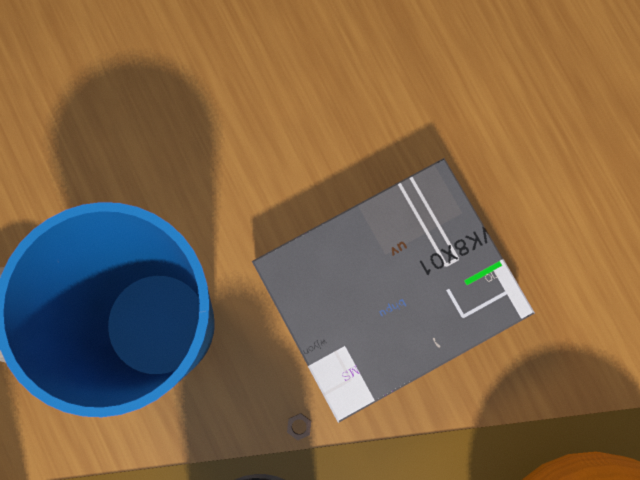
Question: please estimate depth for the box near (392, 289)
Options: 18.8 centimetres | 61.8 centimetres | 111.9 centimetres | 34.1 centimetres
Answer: 34.1 centimetres

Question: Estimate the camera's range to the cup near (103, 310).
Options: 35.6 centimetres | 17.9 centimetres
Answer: 35.6 centimetres

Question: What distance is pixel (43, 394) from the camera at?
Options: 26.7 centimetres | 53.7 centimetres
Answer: 26.7 centimetres

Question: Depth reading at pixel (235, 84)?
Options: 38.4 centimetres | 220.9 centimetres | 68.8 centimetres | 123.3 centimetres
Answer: 38.4 centimetres

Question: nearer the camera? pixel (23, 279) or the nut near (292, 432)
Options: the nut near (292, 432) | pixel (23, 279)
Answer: pixel (23, 279)

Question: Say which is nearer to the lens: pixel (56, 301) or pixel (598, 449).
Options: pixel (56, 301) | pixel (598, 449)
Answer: pixel (56, 301)

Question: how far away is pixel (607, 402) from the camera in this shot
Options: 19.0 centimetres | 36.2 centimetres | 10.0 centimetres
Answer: 36.2 centimetres

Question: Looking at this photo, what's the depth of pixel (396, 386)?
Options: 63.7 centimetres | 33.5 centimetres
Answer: 33.5 centimetres

